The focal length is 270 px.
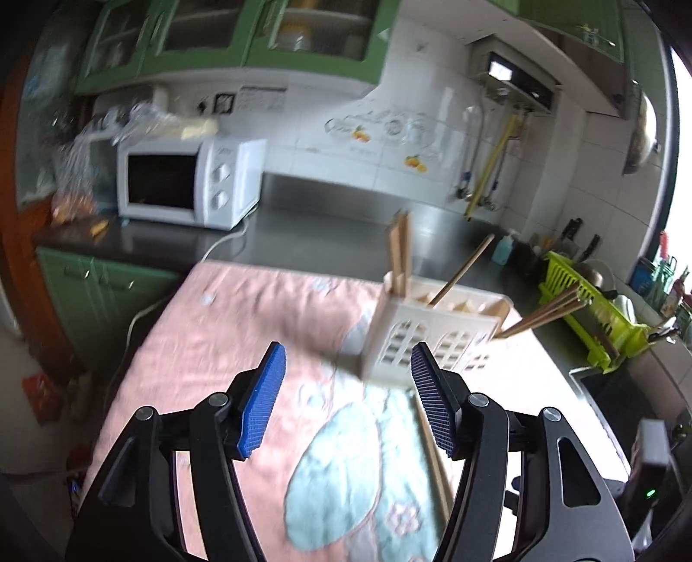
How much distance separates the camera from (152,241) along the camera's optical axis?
0.56 m

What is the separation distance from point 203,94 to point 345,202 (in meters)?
0.74

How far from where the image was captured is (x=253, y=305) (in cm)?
42.9

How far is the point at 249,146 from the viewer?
62.8 cm

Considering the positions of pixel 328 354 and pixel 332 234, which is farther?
pixel 332 234

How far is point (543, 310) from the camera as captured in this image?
0.902 ft

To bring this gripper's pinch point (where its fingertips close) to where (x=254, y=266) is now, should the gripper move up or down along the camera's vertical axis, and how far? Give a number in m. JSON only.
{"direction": "up", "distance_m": 0.063}

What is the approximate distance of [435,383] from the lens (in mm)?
82

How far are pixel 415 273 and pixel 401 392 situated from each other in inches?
16.71

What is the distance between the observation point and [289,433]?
0.839 feet

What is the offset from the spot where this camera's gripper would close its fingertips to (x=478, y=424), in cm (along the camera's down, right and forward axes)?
(0.7, 3.8, -6.9)

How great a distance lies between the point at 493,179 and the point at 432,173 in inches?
11.50

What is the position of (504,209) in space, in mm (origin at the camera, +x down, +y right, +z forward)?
(-331, 737, 1083)

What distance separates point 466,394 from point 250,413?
68 mm

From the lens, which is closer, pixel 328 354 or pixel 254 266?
pixel 328 354

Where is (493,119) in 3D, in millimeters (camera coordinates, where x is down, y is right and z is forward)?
(-685, 619, 867)

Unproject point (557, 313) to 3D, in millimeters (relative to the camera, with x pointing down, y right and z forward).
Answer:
(43, 268, 265)

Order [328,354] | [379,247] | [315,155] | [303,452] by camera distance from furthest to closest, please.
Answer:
[315,155] → [379,247] → [328,354] → [303,452]

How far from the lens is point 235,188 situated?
618 millimetres

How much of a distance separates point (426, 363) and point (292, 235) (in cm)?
70.0

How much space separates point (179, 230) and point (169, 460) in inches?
29.26

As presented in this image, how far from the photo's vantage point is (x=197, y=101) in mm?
734

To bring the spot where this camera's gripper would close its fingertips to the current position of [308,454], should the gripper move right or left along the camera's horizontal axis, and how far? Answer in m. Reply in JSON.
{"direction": "left", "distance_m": 0.043}

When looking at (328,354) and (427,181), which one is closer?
(328,354)

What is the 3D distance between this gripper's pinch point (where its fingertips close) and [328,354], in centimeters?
26.1

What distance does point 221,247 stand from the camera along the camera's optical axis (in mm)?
592

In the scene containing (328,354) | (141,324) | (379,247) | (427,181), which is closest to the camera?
(328,354)
